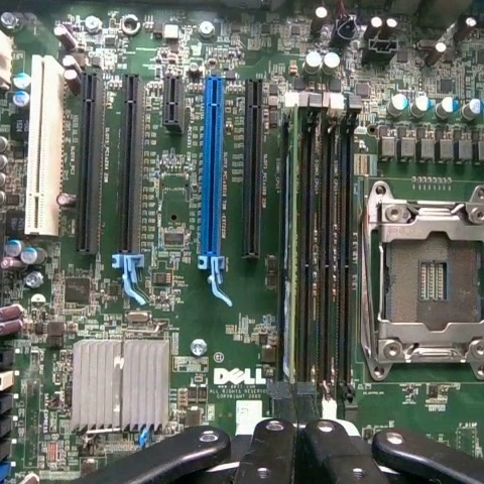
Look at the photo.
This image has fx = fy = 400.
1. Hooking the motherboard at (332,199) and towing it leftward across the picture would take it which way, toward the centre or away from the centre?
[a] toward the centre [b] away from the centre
a
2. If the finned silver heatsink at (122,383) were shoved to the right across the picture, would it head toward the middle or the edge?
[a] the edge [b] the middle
b
